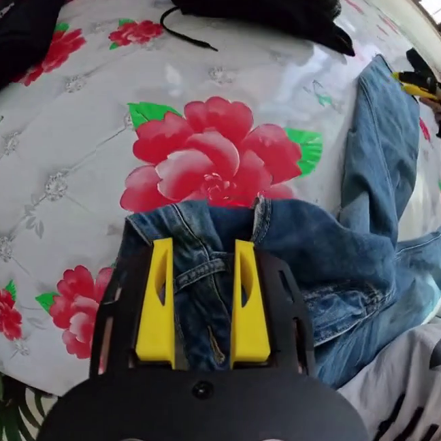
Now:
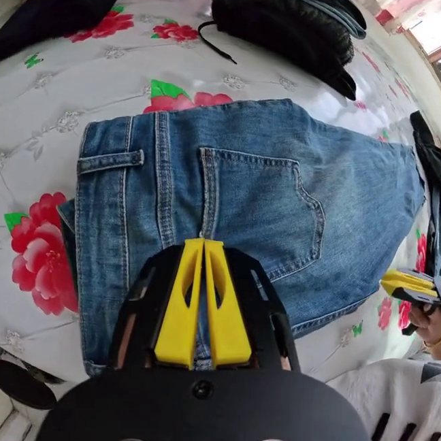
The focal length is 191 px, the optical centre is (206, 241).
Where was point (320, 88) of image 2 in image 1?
[314, 51]
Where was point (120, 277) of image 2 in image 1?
hidden
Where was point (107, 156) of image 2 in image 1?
moved
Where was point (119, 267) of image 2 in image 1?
hidden
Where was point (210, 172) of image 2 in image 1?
moved
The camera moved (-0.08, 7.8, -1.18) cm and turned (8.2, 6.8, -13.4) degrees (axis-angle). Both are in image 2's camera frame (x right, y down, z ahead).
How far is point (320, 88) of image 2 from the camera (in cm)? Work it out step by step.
Same point in image 1: (314, 51)
Lens distortion: too large to triangulate
Depth by eye: about 32.4 cm
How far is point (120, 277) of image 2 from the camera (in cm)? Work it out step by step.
Same point in image 1: hidden, so can't triangulate
Depth by eye: about 16.2 cm
